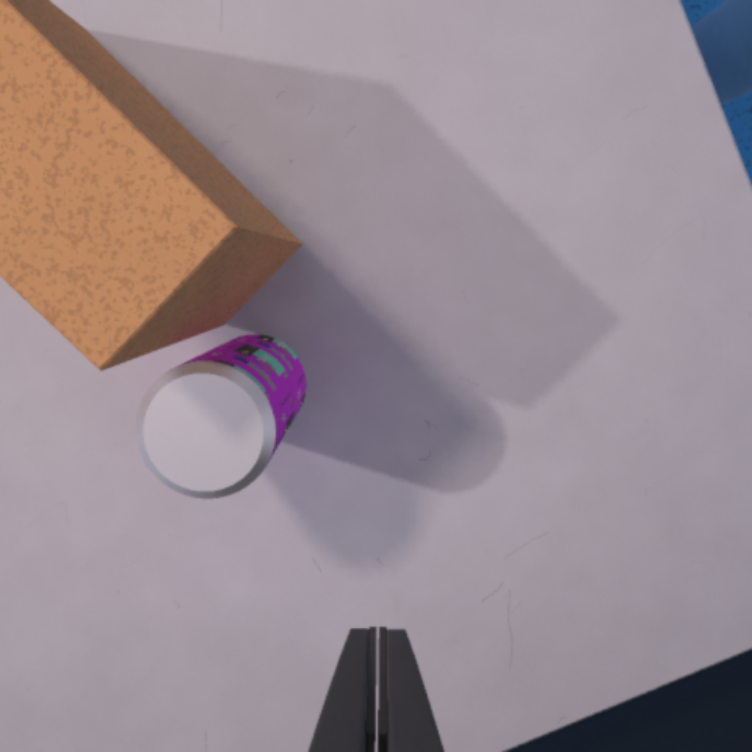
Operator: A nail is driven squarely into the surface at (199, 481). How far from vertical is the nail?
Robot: 1°
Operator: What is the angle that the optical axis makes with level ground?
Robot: 83°
